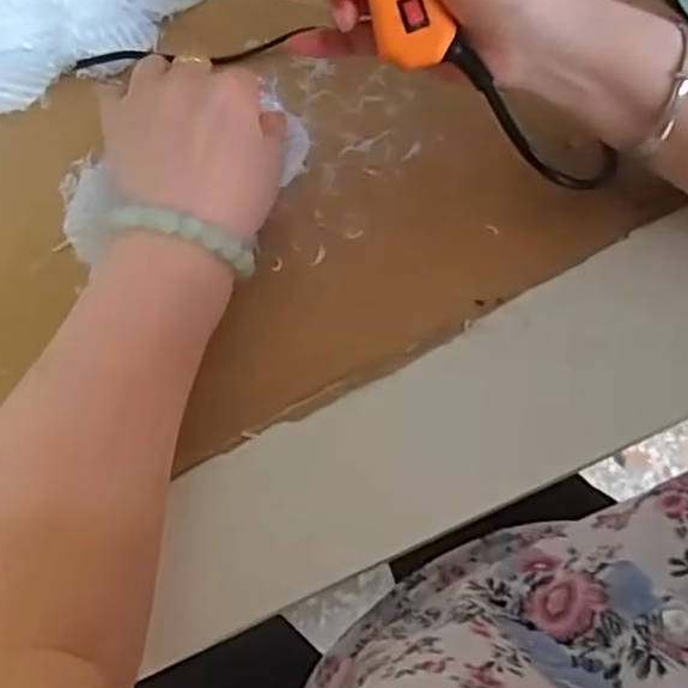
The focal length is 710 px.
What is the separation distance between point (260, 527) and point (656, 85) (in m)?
0.269

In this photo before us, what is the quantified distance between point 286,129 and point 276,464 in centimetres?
17.5

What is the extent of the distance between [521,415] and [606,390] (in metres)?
0.039

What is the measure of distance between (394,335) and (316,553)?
0.359 feet

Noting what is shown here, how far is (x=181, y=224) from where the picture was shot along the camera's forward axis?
11.16 inches

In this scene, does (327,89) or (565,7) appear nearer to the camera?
(565,7)

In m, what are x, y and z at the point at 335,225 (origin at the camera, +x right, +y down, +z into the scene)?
(-0.005, -0.062, 0.362)

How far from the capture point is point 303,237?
358mm

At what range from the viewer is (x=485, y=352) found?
1.152ft

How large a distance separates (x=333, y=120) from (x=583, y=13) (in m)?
0.140

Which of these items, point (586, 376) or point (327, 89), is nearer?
point (586, 376)

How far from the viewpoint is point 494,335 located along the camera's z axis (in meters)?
0.350

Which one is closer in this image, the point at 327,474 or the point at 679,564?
the point at 679,564

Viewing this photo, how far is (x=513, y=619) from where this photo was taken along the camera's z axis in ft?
0.851

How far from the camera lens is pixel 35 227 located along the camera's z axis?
348 millimetres

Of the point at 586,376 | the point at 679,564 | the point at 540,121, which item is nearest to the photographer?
the point at 679,564

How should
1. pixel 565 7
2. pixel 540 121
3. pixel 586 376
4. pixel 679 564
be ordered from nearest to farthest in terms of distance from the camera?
pixel 679 564 < pixel 565 7 < pixel 586 376 < pixel 540 121

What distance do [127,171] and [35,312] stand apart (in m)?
0.090

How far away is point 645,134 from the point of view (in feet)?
1.078

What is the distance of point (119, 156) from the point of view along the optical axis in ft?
1.003

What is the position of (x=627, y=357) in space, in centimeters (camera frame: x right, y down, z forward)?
(12.7, 0.2, 35.0)

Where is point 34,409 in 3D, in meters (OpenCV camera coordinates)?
(-0.103, 0.021, 0.231)

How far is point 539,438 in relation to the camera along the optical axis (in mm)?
357
